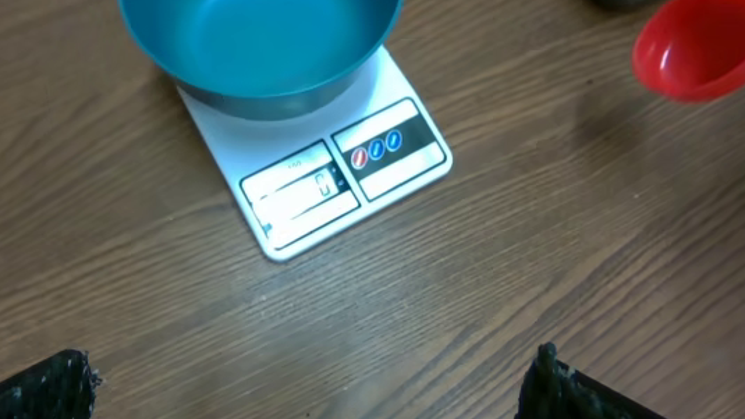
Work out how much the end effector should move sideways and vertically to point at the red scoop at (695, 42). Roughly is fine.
23 cm to the right, then 5 cm up
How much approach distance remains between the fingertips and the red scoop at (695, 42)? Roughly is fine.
22 cm
